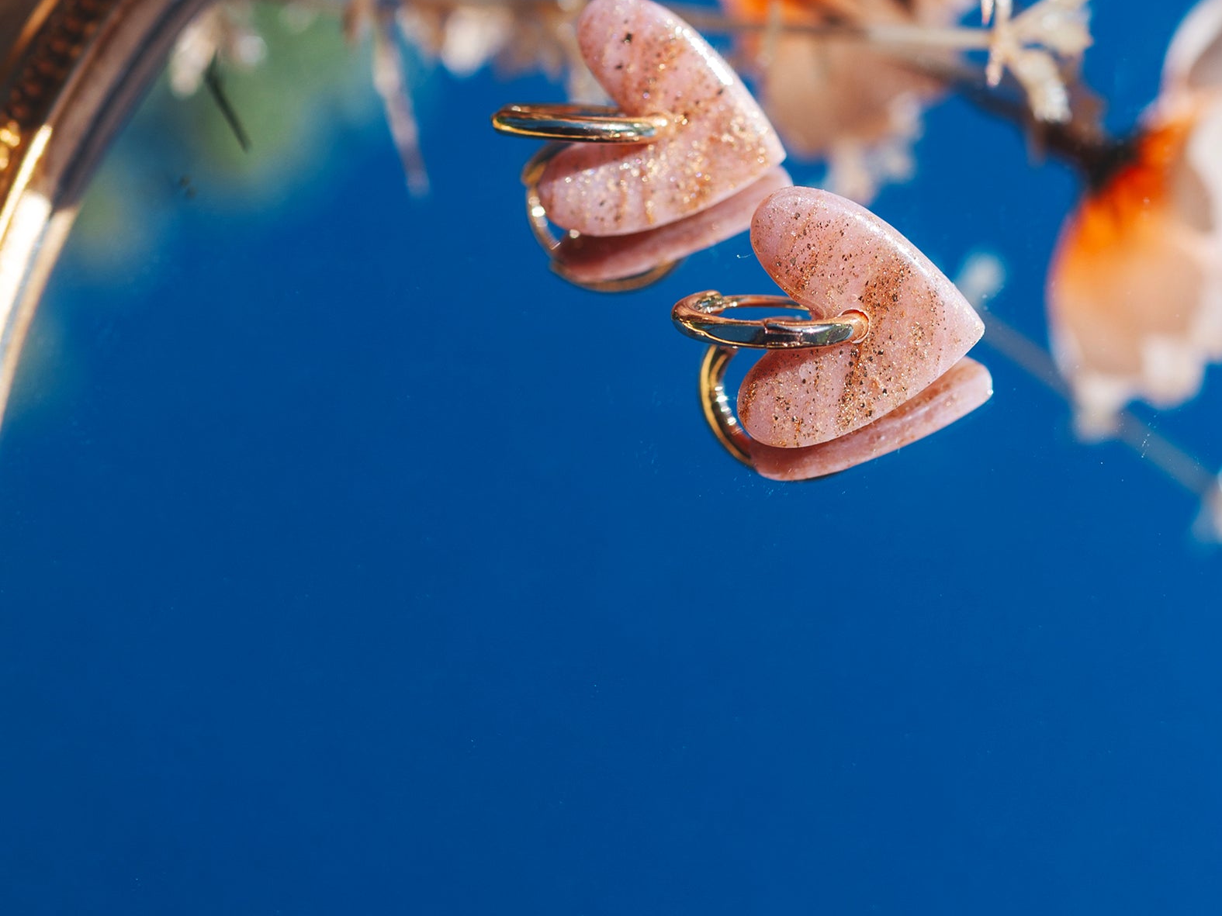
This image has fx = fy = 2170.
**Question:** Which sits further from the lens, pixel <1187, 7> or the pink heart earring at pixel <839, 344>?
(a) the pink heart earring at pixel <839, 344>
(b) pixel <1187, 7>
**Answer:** (b)

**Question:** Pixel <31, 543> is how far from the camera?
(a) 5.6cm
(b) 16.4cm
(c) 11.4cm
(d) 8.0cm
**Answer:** (b)

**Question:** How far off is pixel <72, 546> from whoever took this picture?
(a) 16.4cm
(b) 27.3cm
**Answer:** (a)

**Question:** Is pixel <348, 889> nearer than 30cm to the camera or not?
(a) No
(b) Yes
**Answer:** (b)

